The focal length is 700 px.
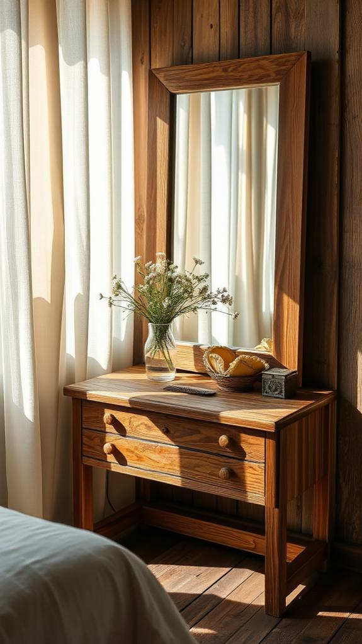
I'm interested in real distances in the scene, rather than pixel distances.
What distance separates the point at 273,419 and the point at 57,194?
1153 mm

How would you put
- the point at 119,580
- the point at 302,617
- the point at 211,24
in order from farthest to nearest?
the point at 211,24 > the point at 302,617 > the point at 119,580

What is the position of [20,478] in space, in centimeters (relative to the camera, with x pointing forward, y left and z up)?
(246, 56, -55)

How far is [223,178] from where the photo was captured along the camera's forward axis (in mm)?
2750

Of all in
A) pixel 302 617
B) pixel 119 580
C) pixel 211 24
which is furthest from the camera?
pixel 211 24

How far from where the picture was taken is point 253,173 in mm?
2676

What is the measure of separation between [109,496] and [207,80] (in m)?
1.78

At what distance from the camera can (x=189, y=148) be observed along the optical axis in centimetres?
284

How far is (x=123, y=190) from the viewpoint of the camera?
3006 mm

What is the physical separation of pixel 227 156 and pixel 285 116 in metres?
0.28

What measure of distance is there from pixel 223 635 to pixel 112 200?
1.67 m

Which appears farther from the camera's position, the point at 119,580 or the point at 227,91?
the point at 227,91

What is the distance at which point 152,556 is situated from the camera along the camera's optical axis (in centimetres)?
285

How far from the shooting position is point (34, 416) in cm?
246

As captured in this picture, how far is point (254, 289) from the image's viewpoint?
8.88ft

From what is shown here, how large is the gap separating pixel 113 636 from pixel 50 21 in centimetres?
211

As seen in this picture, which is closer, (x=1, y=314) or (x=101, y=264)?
(x=1, y=314)

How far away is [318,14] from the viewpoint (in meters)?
2.58

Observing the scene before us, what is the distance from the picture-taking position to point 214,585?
2602mm

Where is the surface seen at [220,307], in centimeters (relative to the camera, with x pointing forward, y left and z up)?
(278, -15, 6)

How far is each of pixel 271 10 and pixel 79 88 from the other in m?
0.79

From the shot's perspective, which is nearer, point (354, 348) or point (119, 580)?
point (119, 580)

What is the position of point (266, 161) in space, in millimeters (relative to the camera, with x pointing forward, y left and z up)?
(2648, -322, 602)
